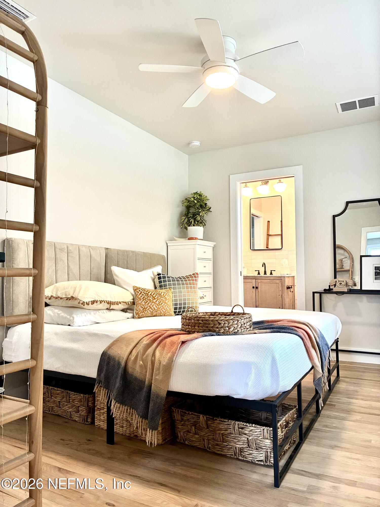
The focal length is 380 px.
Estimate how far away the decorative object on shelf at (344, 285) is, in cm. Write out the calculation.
Edge pixels: (329, 285), (356, 285)
True size ≈ 26.5 cm
Size in the image = 356 - 329 = 27 px
Depth = focal length * true size / size in the image = 380 * 26.5 / 27 = 373.0 cm
